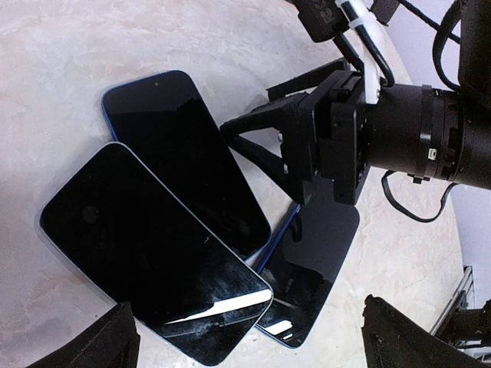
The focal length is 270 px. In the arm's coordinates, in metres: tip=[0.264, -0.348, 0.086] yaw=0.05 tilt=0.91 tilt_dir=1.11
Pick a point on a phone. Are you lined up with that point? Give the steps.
Phone: pixel (157, 114)
Spot straight below the gripper: (189, 300)
Gap right in the image ≈ -0.027 m
Gap up in the image ≈ 0.119 m
Image right, in the arm's axes = (cos(yaw), sin(yaw)) = (cos(0.05), sin(0.05)) = (0.999, 0.050)
Image up, in the arm's axes = (-sin(yaw), cos(yaw)) = (-0.050, 0.999)
Move = gap right * image right + gap up * image up = -0.027 * (0.999, 0.050) + 0.119 * (-0.050, 0.999) = (-0.033, 0.118) m
New position = tip + move = (0.264, -0.348) + (-0.033, 0.118) = (0.231, -0.230) m
Distance to move = sqrt((-0.033)^2 + 0.118^2) = 0.123 m
Lined up (within 0.02 m)? 0.123 >= 0.02, so no
